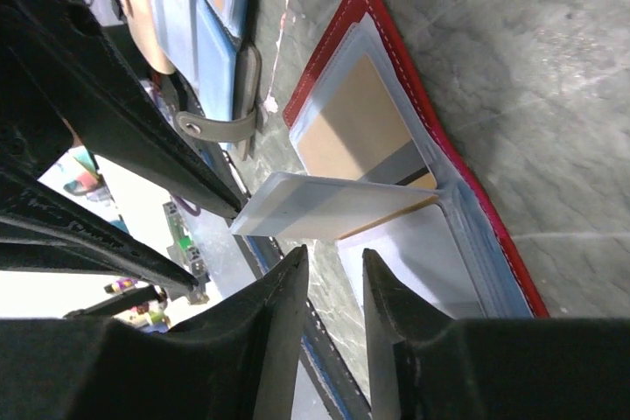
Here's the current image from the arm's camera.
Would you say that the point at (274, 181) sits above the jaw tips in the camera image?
yes

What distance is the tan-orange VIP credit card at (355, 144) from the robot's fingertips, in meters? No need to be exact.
0.05 meters

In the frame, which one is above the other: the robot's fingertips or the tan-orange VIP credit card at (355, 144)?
the tan-orange VIP credit card at (355, 144)

